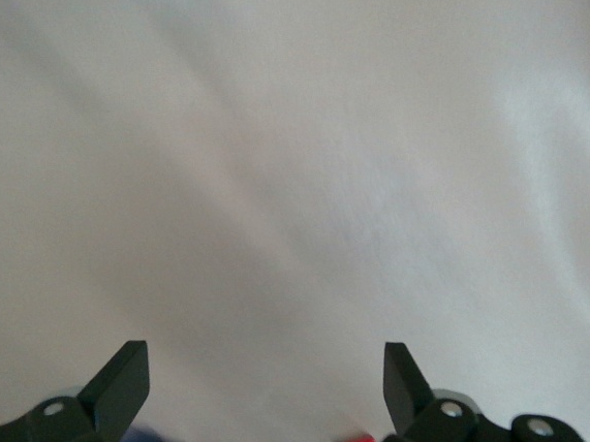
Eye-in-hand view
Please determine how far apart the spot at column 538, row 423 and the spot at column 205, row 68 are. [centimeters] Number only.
25.4
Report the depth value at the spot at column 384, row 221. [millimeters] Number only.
326
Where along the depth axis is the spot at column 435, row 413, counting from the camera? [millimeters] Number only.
105
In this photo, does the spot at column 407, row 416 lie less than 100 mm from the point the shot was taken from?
No.
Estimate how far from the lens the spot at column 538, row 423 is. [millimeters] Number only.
97
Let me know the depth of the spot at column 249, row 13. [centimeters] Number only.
25.1
